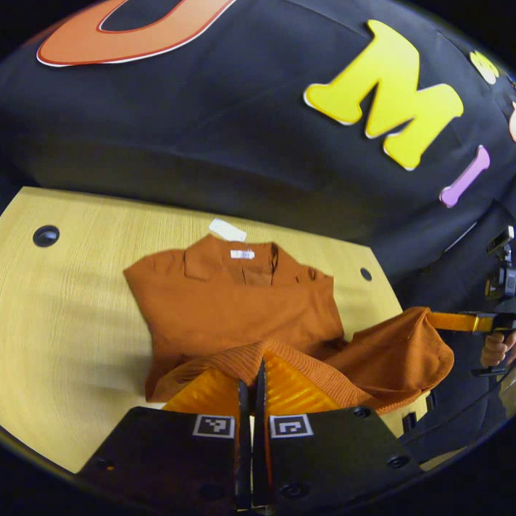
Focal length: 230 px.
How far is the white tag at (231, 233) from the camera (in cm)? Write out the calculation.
Actual size ≈ 9.0 cm
Opposite edges: (211, 223), (244, 240)
Size in the image = √((244 − 211)² + (240 − 223)²) = 37 px
Depth = focal length × actual size / size in the image = 230 × 9.0 / 37 = 55.9 cm
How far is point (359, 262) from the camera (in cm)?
73.7
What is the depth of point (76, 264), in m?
0.31
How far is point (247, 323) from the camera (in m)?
0.38
